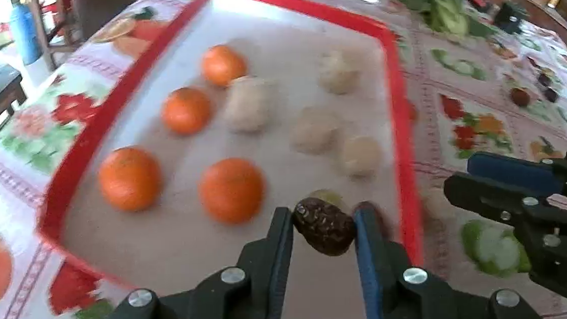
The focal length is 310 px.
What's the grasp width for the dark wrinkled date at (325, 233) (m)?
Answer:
0.018
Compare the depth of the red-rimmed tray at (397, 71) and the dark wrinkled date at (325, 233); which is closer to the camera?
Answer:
dark wrinkled date
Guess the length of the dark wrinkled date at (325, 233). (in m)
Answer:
0.025
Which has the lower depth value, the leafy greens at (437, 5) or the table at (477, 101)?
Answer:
table
